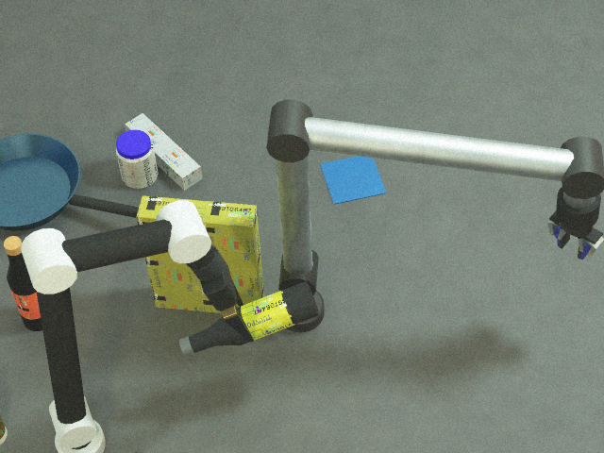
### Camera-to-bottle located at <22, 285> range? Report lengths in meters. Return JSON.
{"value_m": 2.15}

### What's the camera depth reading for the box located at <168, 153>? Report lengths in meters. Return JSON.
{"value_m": 2.47}

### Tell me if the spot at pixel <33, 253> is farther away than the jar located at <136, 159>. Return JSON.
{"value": false}

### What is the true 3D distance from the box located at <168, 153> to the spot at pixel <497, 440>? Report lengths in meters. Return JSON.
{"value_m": 0.87}

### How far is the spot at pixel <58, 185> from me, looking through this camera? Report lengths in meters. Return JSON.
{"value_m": 2.47}

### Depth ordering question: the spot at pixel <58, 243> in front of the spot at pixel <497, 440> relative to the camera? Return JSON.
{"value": true}

